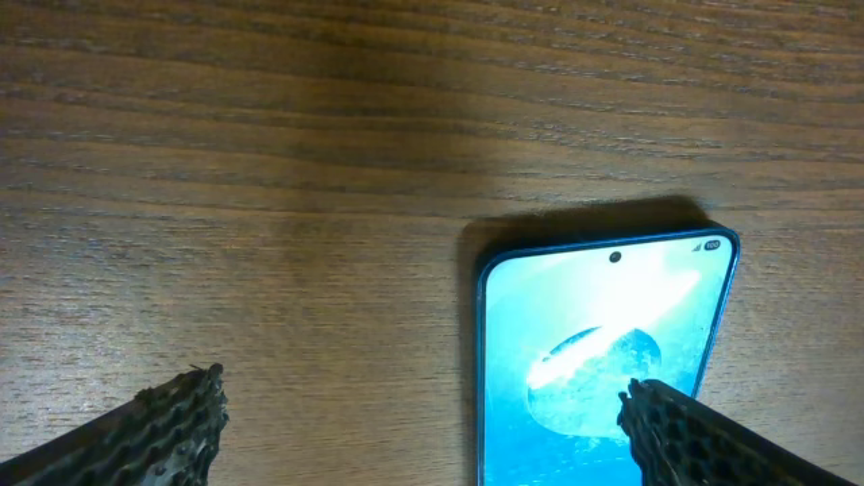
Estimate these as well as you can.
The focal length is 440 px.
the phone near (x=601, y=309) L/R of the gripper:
right
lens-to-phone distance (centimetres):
12.4
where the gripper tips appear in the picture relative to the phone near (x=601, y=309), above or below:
below
